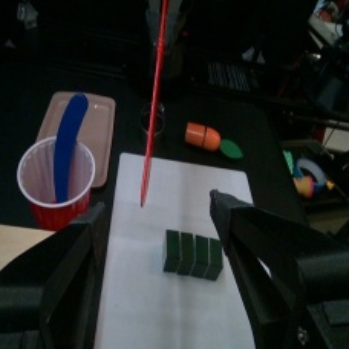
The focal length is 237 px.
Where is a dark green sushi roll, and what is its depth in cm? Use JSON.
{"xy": [187, 253], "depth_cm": 38.3}
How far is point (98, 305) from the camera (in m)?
0.366
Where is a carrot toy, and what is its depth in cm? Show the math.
Pixel: (202, 132)
Edges: (186, 131), (241, 150)
Apparent size = √((241 - 186)² + (150 - 131)²) = 58 px
Actual size ≈ 15.4 cm
Distance = focal length · actual size / apparent size = 237 · 15.4 / 58 = 62.9 cm
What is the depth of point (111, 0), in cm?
81.5
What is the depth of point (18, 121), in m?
0.571
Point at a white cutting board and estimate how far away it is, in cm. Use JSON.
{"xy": [149, 317], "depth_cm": 36.4}
